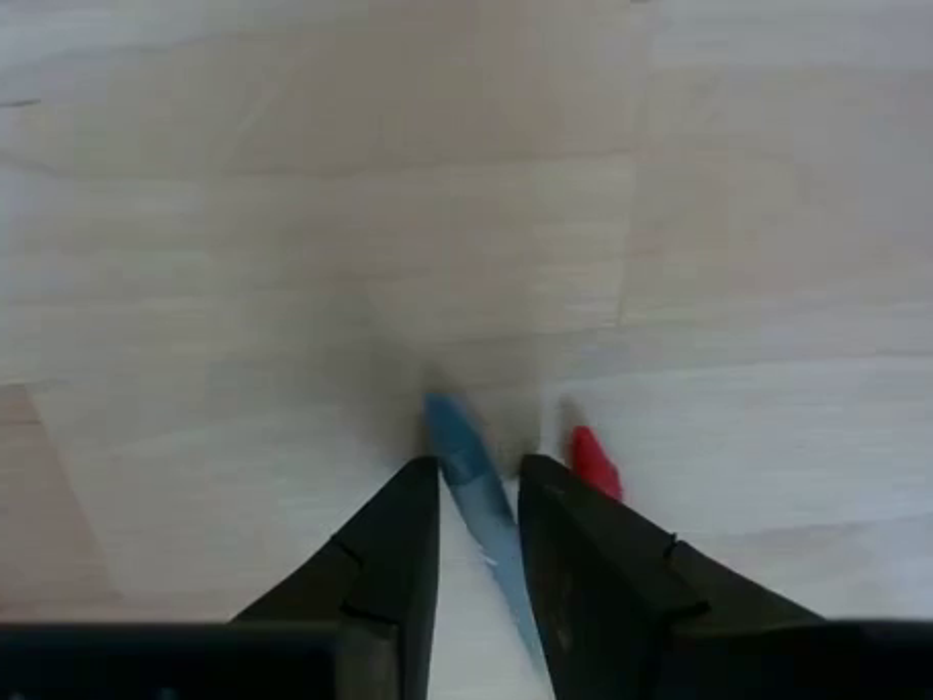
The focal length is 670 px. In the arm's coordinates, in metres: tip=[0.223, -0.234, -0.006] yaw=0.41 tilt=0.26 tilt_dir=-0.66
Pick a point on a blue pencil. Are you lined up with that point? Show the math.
Blue pencil: at (457, 434)
Going straight down, the gripper lands at: (466, 484)
Gap right in the image ≈ -0.002 m
Gap up in the image ≈ 0.010 m
Image right, in the arm's axes = (cos(yaw), sin(yaw)) = (cos(0.41), sin(0.41)) = (0.917, 0.399)
Image up, in the arm's axes = (-sin(yaw), cos(yaw)) = (-0.399, 0.917)
Move = gap right * image right + gap up * image up = -0.002 * (0.917, 0.399) + 0.010 * (-0.399, 0.917) = (-0.006, 0.008) m
New position = tip + move = (0.223, -0.234) + (-0.006, 0.008) = (0.217, -0.226) m
Distance to move = sqrt((-0.006)^2 + 0.008^2) = 0.010 m
Lined up (within 0.02 m)? 0.010 < 0.02, so yes
